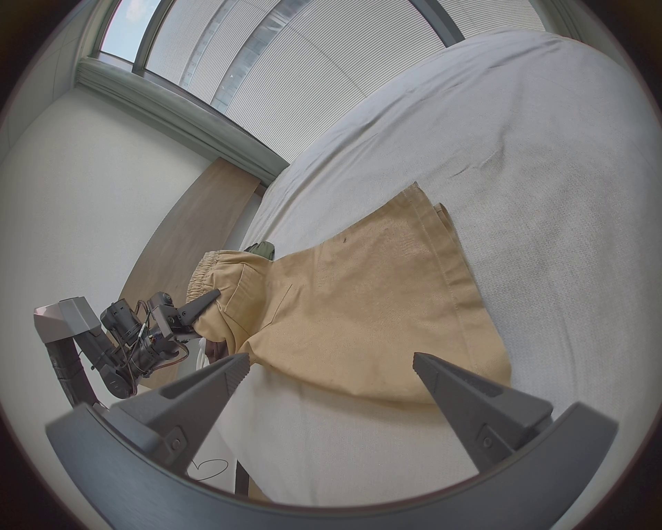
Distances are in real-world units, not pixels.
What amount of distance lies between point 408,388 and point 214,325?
251mm

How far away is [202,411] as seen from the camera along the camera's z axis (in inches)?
1.88

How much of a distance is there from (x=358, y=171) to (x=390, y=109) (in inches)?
11.49

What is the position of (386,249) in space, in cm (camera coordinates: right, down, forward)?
(6.9, -2.0, 21.6)

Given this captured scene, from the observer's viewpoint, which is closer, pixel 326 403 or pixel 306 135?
pixel 326 403

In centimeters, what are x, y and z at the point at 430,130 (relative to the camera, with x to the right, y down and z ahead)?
(17.8, -23.8, 24.5)

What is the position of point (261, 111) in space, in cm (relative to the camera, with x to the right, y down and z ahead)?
(-46.5, -103.7, 93.2)

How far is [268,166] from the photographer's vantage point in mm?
1192

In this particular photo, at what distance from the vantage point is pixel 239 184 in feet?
3.838

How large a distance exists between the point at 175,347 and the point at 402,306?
322 mm

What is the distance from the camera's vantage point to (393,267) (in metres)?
0.197

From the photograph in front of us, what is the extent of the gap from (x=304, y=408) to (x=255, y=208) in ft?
4.540

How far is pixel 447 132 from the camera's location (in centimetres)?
21.4

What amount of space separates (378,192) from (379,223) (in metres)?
0.075

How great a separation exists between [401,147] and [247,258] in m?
0.356

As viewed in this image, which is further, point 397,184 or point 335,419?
point 397,184

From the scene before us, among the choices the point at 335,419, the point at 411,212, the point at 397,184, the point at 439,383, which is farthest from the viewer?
the point at 397,184

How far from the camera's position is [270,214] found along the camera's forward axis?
31.54 inches

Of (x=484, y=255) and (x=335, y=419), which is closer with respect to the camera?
(x=484, y=255)

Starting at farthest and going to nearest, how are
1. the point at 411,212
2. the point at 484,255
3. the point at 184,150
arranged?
the point at 184,150, the point at 411,212, the point at 484,255

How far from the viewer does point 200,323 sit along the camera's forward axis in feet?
0.701

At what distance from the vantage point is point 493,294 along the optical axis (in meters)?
0.111

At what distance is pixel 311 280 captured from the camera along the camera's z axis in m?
0.292
